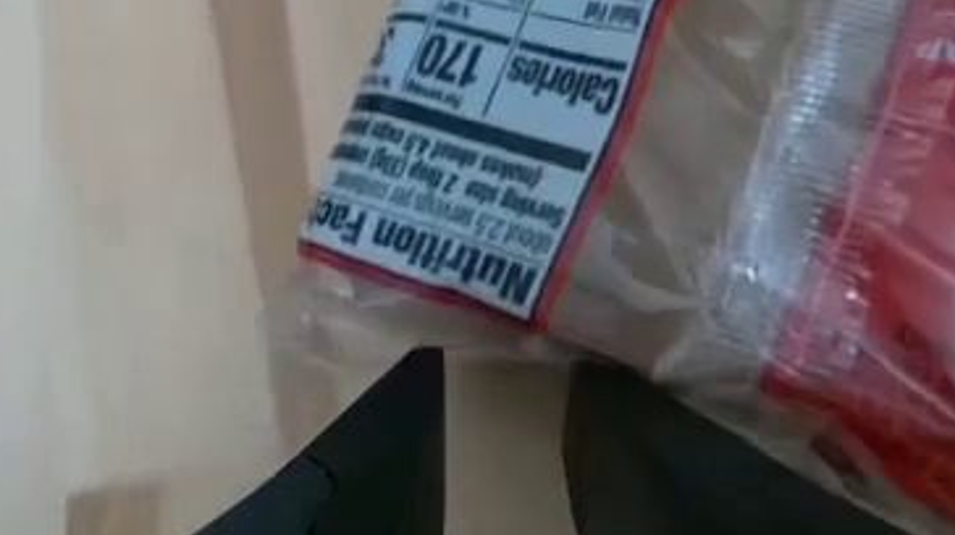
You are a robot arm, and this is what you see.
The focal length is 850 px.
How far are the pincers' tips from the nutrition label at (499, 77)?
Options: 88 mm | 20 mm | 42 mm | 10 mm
42 mm

